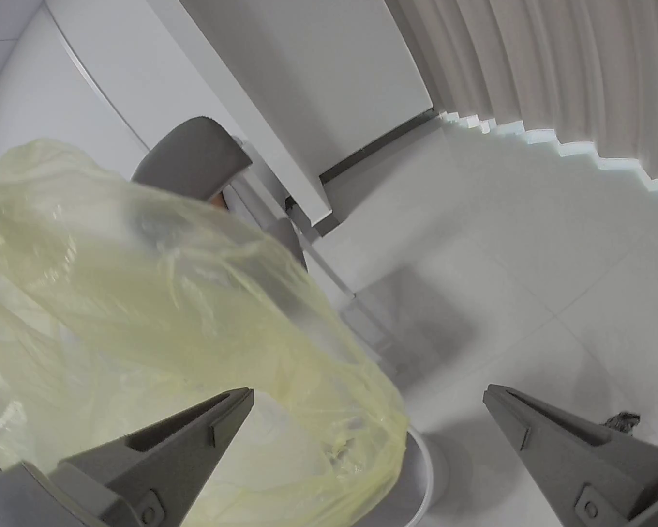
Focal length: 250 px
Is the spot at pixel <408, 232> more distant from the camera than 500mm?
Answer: Yes
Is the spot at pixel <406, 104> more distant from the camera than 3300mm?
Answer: No
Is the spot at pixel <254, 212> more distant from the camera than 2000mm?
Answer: No
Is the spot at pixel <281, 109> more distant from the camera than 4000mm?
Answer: No
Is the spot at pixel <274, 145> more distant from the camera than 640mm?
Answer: Yes
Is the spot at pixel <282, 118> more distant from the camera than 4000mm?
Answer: No
